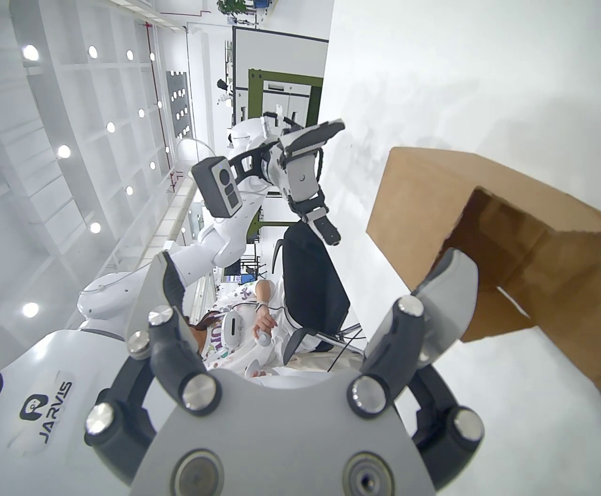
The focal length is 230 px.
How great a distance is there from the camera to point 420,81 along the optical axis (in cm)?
22.8

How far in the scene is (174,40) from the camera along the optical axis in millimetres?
4979

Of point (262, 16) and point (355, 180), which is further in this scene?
point (262, 16)

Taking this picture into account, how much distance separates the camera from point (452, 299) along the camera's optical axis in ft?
0.235

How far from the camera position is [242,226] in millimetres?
518

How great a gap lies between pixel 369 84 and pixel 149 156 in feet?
21.894

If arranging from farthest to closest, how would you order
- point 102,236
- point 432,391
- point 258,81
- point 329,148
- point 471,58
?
point 102,236 → point 258,81 → point 329,148 → point 471,58 → point 432,391

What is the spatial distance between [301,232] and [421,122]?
0.582 meters

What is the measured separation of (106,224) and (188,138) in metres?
3.112

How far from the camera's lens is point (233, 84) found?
1.339 m

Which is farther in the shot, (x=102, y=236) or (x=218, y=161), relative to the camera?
(x=102, y=236)

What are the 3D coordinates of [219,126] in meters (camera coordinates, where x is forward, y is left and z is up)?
(5.336, 1.820, 2.620)

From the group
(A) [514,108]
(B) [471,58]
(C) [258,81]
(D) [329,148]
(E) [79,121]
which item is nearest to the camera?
(A) [514,108]

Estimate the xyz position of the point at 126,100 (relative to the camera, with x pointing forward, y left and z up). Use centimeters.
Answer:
(472.4, 373.6, 298.1)

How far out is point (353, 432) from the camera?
50 mm

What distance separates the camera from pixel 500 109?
0.503ft

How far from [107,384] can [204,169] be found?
337 millimetres

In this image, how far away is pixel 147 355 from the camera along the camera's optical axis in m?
0.073

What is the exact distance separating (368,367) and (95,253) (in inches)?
225.26

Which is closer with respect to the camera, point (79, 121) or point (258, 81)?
point (258, 81)

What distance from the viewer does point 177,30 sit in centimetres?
487.2

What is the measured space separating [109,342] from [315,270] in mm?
584

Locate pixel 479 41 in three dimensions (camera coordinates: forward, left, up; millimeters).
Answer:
(161, -149, 156)
